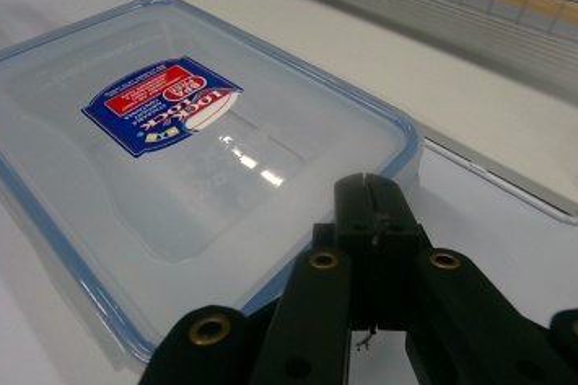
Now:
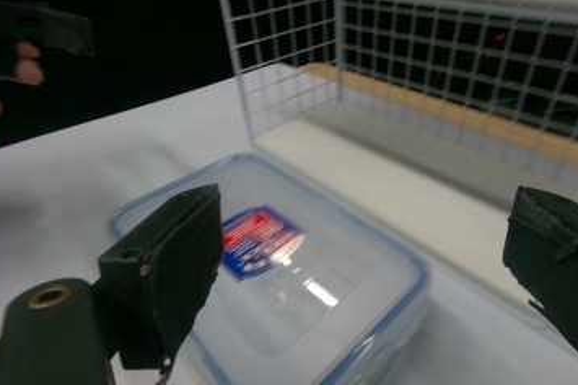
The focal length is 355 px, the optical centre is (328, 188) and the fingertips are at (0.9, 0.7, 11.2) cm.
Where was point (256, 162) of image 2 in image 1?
[176, 6]
